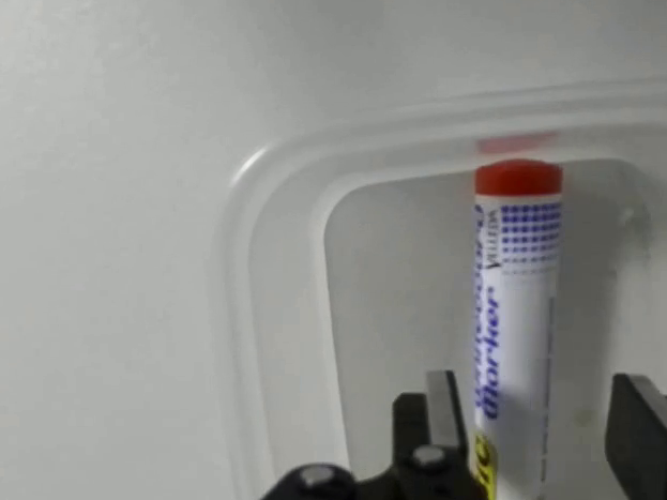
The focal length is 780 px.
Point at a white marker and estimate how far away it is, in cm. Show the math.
Position in the image: (517, 300)
Edge pixels: (473, 343), (551, 345)
Size in pixels = sqrt((551 - 473)^2 + (345 - 343)^2) = 78 px
Real size ≈ 1.8 cm
Depth = focal length * real size / size in pixels = 780 * 1.8 / 78 = 18.0 cm
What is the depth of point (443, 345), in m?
0.208
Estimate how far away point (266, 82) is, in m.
0.192
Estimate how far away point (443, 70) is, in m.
0.190
